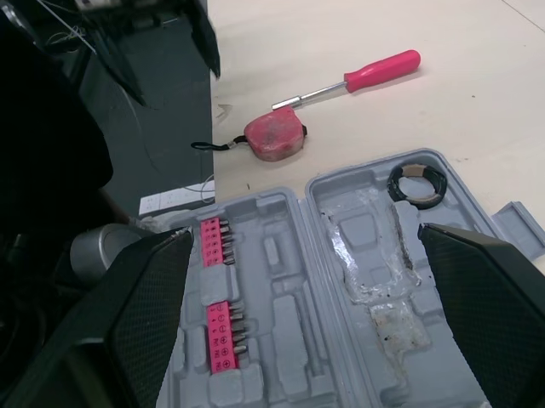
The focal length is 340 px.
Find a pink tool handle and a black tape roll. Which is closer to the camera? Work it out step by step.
Pink tool handle: at (402, 64), depth ≈ 36.8 cm
Black tape roll: at (430, 173), depth ≈ 27.7 cm
Comparison: 27.7 < 36.8
Closer: black tape roll
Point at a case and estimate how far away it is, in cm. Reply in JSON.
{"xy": [329, 278], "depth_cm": 23.8}
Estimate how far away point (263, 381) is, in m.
0.212
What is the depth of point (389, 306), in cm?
22.7
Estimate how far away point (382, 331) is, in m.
0.219
